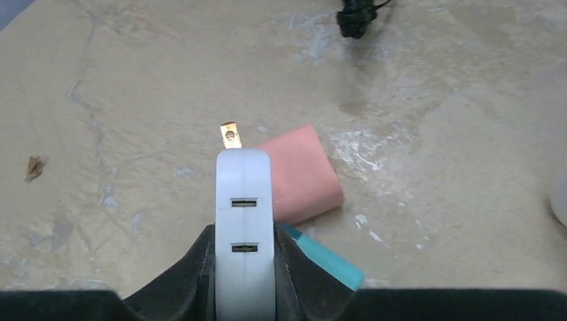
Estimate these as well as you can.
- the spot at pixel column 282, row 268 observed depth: 0.098 metres
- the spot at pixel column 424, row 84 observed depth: 0.235 metres
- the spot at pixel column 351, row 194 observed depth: 0.215 metres
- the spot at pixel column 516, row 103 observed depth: 0.223 metres
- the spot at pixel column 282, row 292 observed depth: 0.086 metres
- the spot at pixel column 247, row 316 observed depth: 0.109 metres
